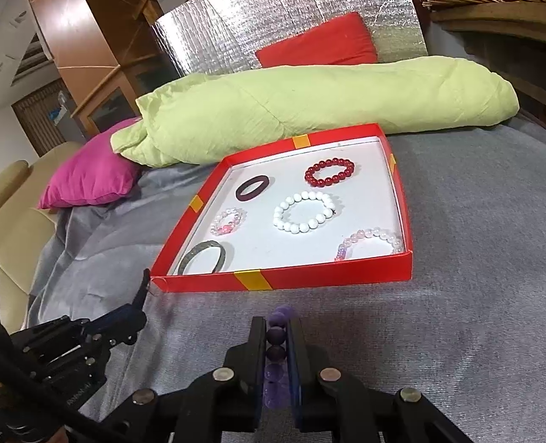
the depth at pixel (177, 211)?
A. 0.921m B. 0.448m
B
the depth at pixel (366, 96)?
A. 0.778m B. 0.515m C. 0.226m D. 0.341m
D
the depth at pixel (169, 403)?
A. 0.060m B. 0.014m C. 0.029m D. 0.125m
A
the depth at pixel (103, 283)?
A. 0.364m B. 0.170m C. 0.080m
A
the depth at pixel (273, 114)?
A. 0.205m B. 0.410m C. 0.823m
B
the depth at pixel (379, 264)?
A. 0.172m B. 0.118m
A
